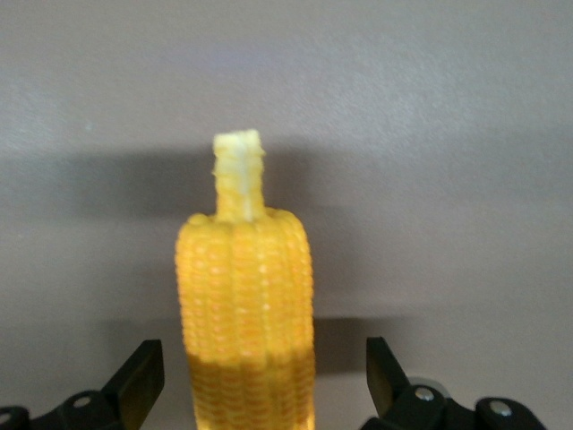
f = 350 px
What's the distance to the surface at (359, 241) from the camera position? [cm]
Approximately 15.5cm.

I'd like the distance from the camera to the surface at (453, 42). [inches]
I'd estimate 5.4in.

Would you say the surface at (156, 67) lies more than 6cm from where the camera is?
yes

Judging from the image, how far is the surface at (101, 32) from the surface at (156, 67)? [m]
It's about 0.025m.

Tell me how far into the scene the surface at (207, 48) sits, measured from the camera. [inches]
Estimated at 5.5in.

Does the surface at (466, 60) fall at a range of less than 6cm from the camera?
no

